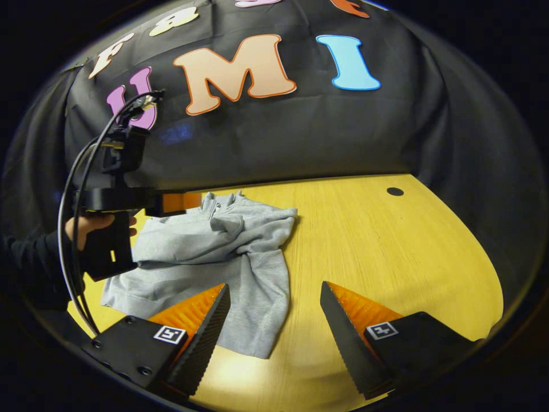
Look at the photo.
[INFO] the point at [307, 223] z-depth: 43.3 centimeters.
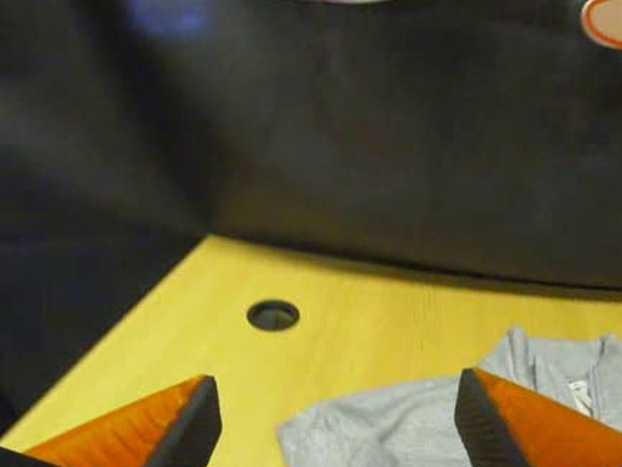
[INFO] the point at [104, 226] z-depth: 51.9 centimeters.
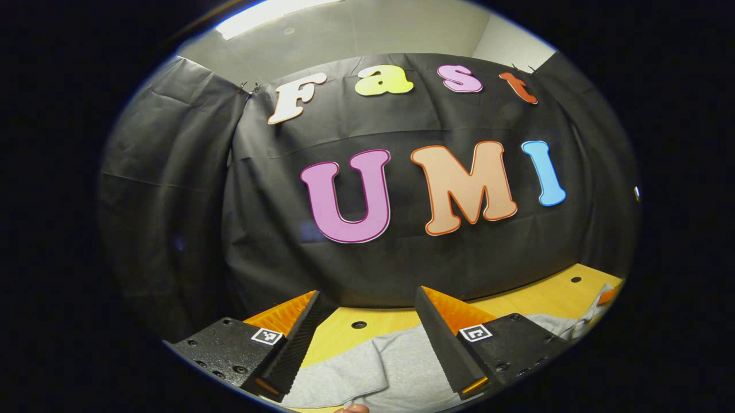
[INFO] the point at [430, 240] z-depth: 54.3 centimeters.
